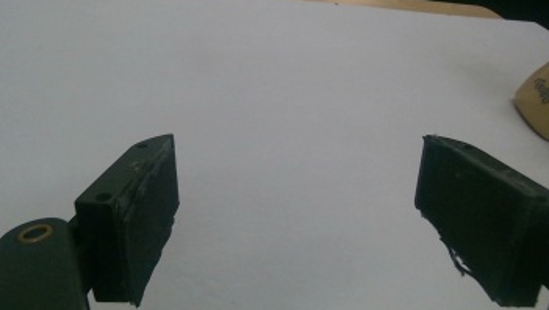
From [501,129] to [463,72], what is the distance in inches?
3.83

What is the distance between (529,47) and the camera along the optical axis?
0.507m

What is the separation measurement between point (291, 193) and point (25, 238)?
0.528ft

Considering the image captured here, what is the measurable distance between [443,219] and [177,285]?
0.392 ft

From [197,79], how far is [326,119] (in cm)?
10.7

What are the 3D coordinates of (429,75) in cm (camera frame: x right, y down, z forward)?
(16.5, -8.5, 36.6)

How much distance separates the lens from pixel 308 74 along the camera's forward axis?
31.2 centimetres

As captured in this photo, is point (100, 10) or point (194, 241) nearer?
point (194, 241)

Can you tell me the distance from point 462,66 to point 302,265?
34.5cm

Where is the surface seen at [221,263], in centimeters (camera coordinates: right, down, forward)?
(-2.7, 5.4, 16.9)

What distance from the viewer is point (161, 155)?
0.276 ft

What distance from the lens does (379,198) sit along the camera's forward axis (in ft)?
0.738

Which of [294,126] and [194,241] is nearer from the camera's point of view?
[194,241]

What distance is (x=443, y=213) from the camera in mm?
90

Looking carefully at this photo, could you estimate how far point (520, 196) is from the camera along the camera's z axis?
0.225 ft

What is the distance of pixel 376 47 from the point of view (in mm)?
386

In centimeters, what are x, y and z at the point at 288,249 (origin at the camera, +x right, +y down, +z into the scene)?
(0.7, 5.1, 18.3)

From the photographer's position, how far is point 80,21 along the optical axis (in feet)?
0.947

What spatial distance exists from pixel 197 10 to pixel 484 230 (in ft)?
1.141

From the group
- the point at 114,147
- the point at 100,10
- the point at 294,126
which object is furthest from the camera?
the point at 100,10

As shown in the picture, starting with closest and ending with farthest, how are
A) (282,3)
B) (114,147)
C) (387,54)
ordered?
(114,147), (387,54), (282,3)

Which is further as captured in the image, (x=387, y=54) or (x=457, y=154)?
(x=387, y=54)

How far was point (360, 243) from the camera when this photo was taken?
0.197 m
